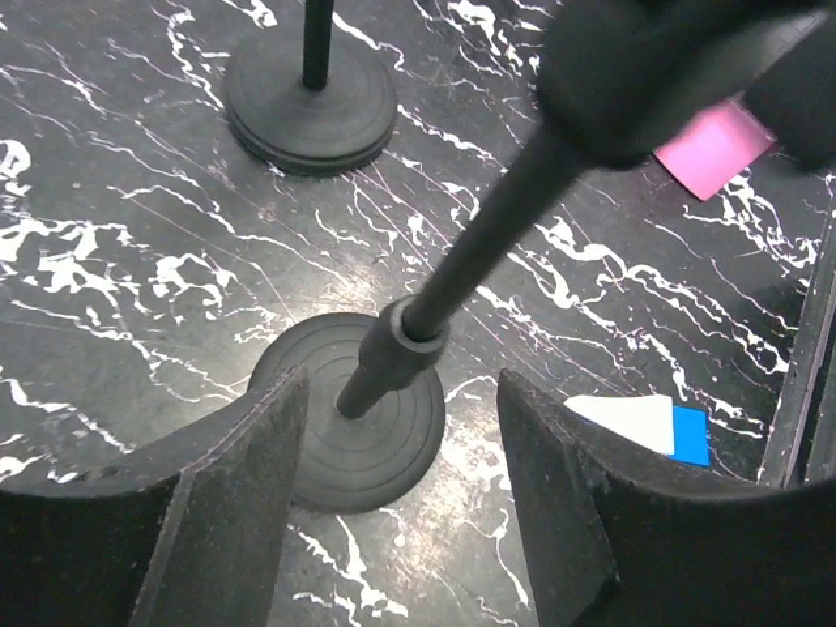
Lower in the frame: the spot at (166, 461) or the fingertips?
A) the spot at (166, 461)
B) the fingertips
A) the spot at (166, 461)
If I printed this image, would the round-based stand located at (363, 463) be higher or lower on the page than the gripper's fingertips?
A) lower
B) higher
A) lower
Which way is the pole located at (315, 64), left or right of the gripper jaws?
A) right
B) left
B) left
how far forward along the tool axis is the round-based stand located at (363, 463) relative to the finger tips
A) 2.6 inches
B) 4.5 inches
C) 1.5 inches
C) 1.5 inches
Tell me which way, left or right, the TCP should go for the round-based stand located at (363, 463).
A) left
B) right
A) left
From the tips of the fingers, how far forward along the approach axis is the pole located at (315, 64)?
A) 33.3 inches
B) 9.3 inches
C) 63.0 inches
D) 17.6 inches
B) 9.3 inches
